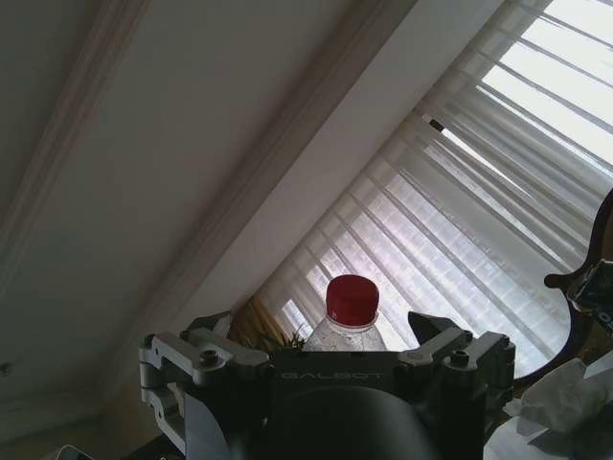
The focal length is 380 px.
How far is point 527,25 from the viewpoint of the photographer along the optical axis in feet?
7.68

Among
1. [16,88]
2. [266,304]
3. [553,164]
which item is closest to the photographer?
[16,88]

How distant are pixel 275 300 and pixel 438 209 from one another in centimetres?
155.0

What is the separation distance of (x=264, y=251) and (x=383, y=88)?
4.384 ft

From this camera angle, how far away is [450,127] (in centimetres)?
255.7

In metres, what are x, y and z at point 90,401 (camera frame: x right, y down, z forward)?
(-1.688, 1.346, 2.961)

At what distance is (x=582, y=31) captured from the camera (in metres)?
2.16

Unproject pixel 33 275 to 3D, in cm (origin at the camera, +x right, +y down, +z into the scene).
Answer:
(-139.6, 22.4, 192.6)

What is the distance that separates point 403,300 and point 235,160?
57.50 inches

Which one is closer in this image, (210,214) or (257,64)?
(257,64)

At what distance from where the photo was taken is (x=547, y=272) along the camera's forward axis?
2115 mm

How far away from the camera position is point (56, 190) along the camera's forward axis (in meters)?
1.68

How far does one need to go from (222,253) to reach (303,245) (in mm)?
908

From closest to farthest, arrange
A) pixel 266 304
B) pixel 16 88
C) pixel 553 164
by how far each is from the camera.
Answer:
pixel 16 88 → pixel 553 164 → pixel 266 304

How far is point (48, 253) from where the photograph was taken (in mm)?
1886

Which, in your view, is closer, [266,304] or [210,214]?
[210,214]

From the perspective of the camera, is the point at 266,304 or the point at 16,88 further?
the point at 266,304

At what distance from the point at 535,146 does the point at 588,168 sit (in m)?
0.30

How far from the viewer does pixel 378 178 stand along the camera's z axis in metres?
2.80

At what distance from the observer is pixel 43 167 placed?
1644 millimetres

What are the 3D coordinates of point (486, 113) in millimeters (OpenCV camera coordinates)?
(1199, -776, 2429)

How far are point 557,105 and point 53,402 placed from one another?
3984 millimetres

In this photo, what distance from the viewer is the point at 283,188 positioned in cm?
224.0
